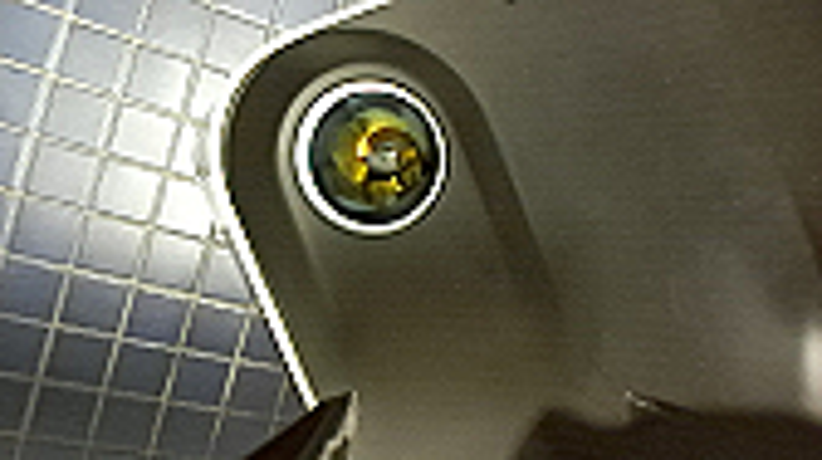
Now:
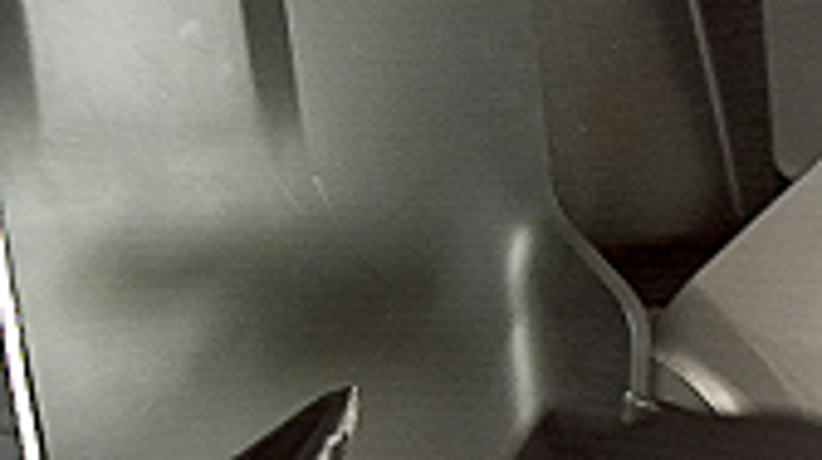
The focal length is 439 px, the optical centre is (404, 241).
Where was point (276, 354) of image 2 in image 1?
out of view
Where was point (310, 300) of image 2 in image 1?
out of view
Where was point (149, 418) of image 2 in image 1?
out of view
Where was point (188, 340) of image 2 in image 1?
out of view
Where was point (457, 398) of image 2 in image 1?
out of view
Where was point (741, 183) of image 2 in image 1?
out of view
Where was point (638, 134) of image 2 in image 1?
out of view
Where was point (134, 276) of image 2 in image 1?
out of view
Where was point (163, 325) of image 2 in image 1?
out of view
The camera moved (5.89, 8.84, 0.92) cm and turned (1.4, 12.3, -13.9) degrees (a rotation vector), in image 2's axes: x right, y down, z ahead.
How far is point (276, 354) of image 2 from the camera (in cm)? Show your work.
In image 1: out of view, so can't triangulate
Estimated depth ≈ 17.0 cm
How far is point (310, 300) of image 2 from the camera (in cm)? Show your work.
In image 1: out of view, so can't triangulate
Estimated depth ≈ 17.6 cm
